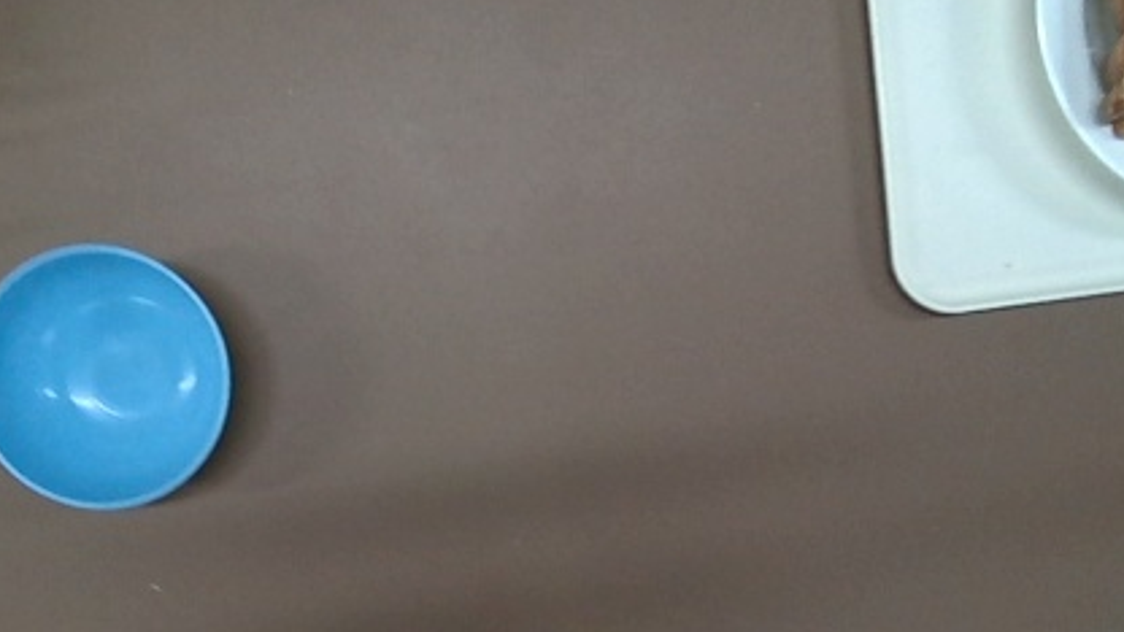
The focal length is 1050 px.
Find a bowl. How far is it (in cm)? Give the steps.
Position in the image: (95, 352)
Edges: (2, 281), (193, 472)
Apparent size = √((193 - 2)² + (472 - 281)²) = 270 px
True size ≈ 13.5 cm
Depth = focal length × true size / apparent size = 1050 × 13.5 / 270 = 52.5 cm
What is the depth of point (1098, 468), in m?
0.572
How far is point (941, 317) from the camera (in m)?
0.568
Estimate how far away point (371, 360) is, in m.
0.573
